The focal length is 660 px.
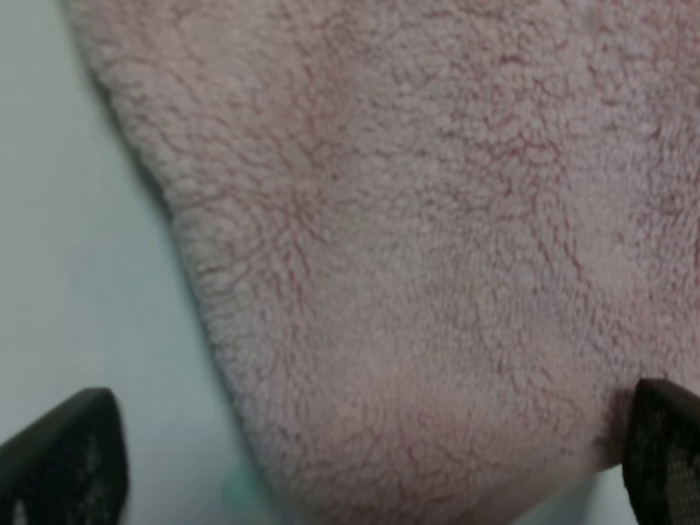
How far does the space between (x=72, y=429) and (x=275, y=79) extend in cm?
5.9

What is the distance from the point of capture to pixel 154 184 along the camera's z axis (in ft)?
0.382

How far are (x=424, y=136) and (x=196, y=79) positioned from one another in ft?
0.124

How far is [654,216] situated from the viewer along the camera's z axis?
0.119 m

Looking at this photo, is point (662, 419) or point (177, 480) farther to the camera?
point (177, 480)

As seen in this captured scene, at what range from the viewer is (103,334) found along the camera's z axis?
118 millimetres

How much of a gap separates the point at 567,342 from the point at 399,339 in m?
0.030

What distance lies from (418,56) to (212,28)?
0.108 feet

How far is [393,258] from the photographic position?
115mm

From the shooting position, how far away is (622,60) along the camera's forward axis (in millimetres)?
114

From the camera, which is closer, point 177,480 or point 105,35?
point 105,35

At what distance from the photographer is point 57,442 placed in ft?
0.293

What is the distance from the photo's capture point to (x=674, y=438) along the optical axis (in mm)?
97

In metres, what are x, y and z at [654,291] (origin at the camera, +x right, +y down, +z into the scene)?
(0.055, 0.005, 0.121)

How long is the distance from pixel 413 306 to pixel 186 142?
0.155 ft

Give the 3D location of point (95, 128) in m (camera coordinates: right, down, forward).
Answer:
(-0.043, -0.023, 0.113)

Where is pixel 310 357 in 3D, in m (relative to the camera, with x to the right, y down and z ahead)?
(-0.007, 0.016, 0.112)

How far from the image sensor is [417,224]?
0.376 ft

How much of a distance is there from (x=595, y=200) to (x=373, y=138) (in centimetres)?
4.1

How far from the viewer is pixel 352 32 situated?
0.353ft
